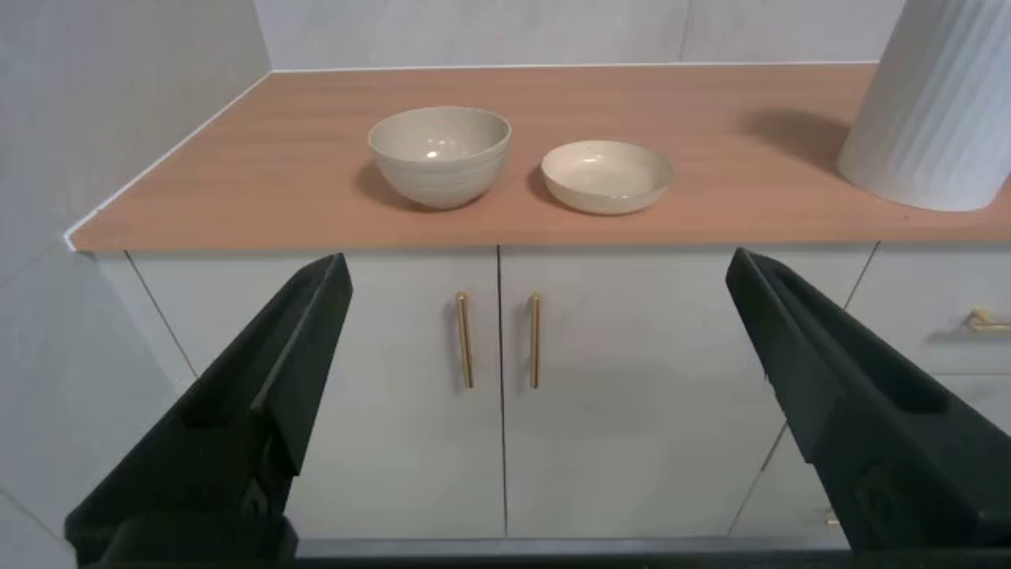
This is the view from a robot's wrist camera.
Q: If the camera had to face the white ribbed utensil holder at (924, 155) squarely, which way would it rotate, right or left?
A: Right.
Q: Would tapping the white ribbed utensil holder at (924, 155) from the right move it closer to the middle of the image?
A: Yes.
